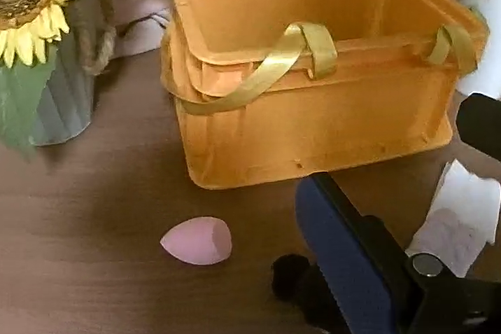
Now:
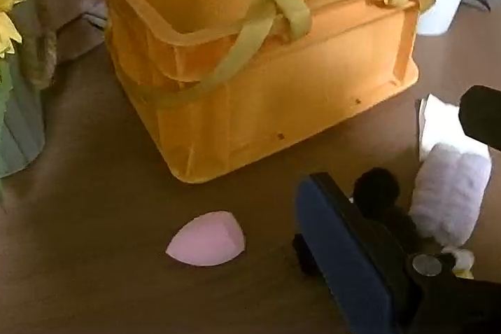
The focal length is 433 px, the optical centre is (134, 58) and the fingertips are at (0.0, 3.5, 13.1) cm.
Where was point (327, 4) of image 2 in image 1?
[359, 50]
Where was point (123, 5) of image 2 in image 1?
[176, 15]
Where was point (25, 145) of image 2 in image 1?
[70, 122]
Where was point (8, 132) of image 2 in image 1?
[55, 107]
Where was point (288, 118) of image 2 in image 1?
[307, 150]
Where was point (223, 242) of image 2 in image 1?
[210, 246]
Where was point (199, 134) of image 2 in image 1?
[217, 146]
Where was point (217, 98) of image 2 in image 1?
[236, 116]
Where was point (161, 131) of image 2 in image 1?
[188, 135]
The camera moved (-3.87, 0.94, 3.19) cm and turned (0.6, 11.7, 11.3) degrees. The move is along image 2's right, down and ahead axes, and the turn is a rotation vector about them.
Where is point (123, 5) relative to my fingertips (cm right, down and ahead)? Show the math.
Same point in image 1: (176, 15)
Lens distortion: small
Corrected for the turn = (176, 15) rotated by (-0.6, -11.7, -11.3) degrees = (79, 21)
Parallax in x = 79 − 123 = -44 px
Pixels from centre = 79 − 134 = -55 px
Depth = (focal length × move right − pixels from centre × move ahead) ÷ parallax = (433 × (-3.87) − (-55) × 3.19) ÷ (-44) = (-1675.71 − (-175.45)) ÷ (-44) = -1500.26 ÷ (-44) = 34.1 cm
Right of the camera = (x − centre x) × depth ÷ focal length = (123 − 134) × 34.1 ÷ 433 = -0.9 cm
Down from the camera = (y − centre y) × depth ÷ focal length = (5 − 58) × 34.1 ÷ 433 = -4.2 cm
From the fingertips = (right, down, depth) − fingertips = (-0.9, -4.2, 34.1) − (0.0, 3.5, 13.1) = (-0.9, -7.7, 21.0) cm
Is that point where the fingertips would close? no
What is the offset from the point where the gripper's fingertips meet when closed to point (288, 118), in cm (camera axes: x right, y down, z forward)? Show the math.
Same point in image 1: (307, 150)
Lens distortion: too large to triangulate
Estimated depth ≈ 35.4 cm
Right of the camera ≈ 13.3 cm
Down from the camera ≈ 5.2 cm
From the fingertips = (right, down, depth) − fingertips = (13.3, 5.2, 35.4) − (0.0, 3.5, 13.1) = (13.3, 1.7, 22.3) cm
Is that point where the fingertips would close? no
